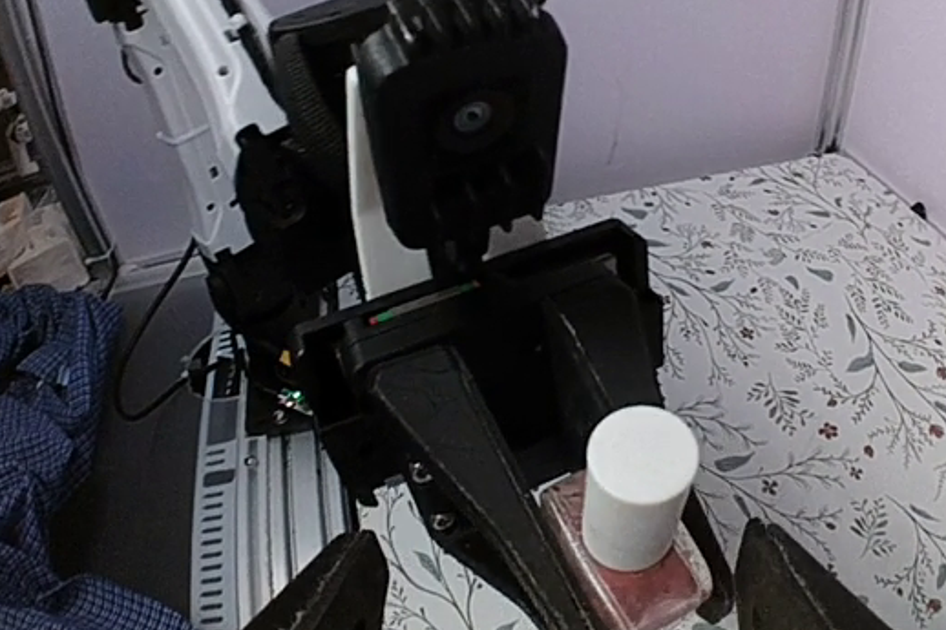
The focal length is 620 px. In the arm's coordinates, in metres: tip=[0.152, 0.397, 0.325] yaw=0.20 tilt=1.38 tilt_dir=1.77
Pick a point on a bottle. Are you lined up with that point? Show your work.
Bottle: pixel (612, 514)
Going straight down, the gripper lands at: (558, 592)
Error right in the image ~ 0.009 m
Error up in the image ~ -0.002 m
Image right, in the arm's axes = (cos(yaw), sin(yaw)) = (cos(0.20), sin(0.20)) = (0.980, 0.199)
Image up, in the arm's axes = (-sin(yaw), cos(yaw)) = (-0.199, 0.980)
Move = error right * image right + error up * image up = 0.009 * (0.980, 0.199) + (-0.002) * (-0.199, 0.980) = (0.009, 0.000) m
New position = tip + move = (0.152, 0.397) + (0.009, 0.000) = (0.161, 0.397) m
Length of the move = sqrt(0.009**2 + 0.000**2) = 0.009 m
Lined up (within 0.02 m)? 0.009 < 0.02, so yes
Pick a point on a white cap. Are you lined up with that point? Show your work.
White cap: pixel (641, 450)
Going straight down, the gripper lands at: (558, 592)
Error right in the image ~ 0.013 m
Error up in the image ~ 0.004 m
Image right, in the arm's axes = (cos(yaw), sin(yaw)) = (cos(0.20), sin(0.20)) = (0.980, 0.199)
Image up, in the arm's axes = (-sin(yaw), cos(yaw)) = (-0.199, 0.980)
Move = error right * image right + error up * image up = 0.013 * (0.980, 0.199) + 0.004 * (-0.199, 0.980) = (0.012, 0.007) m
New position = tip + move = (0.152, 0.397) + (0.012, 0.007) = (0.164, 0.404) m
Length of the move = sqrt(0.012**2 + 0.007**2) = 0.014 m
Lined up (within 0.02 m)? 0.014 < 0.02, so yes
